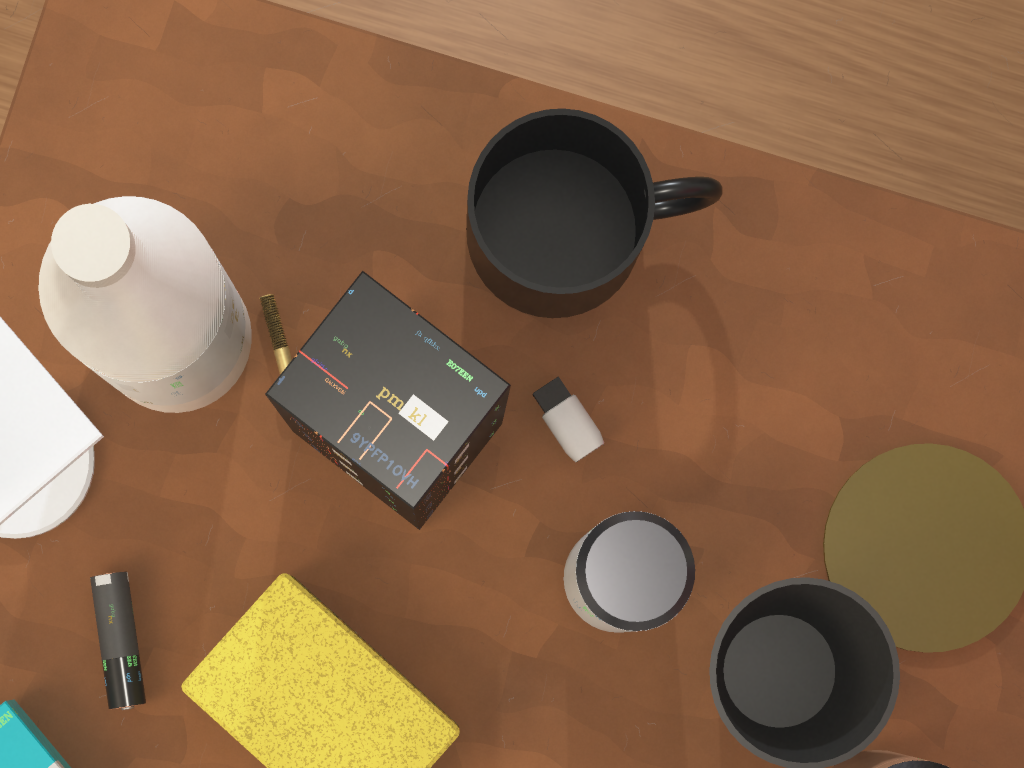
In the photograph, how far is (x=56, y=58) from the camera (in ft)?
4.238

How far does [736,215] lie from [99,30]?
0.333m

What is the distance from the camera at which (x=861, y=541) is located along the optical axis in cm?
127.3

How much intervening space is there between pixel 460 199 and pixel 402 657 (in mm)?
230

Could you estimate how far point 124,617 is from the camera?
1.248 metres

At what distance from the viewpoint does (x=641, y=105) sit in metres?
2.081

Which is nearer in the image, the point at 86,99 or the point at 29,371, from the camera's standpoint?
the point at 29,371

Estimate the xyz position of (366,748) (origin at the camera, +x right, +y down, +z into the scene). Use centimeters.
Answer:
(-6.9, 17.3, 122.0)

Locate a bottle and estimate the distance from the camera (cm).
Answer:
(144, 303), 104.8 cm

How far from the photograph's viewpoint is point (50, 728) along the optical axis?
1.258m

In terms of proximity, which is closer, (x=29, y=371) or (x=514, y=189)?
(x=29, y=371)

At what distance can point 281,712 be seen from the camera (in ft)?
4.007

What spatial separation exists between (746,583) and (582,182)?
0.215m

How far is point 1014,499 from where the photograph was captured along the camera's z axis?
4.188 ft

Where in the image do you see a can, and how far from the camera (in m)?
[630,573], 1.139 m

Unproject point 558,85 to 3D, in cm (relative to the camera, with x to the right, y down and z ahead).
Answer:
(3.8, -24.1, 208.1)

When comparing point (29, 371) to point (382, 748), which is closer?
point (29, 371)

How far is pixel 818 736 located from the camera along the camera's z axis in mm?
1223

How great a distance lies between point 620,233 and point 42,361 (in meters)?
0.294
